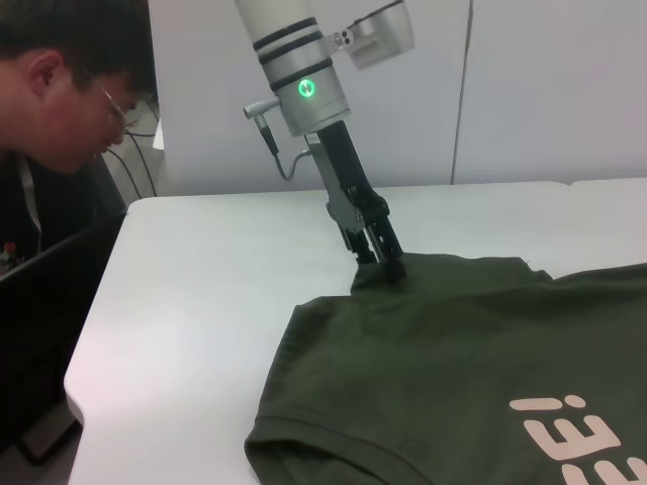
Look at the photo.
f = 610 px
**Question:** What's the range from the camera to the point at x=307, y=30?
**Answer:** 48.3 cm, roughly.

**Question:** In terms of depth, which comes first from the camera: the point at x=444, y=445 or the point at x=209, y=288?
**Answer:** The point at x=444, y=445.

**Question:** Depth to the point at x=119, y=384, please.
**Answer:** The depth is 45.8 cm.

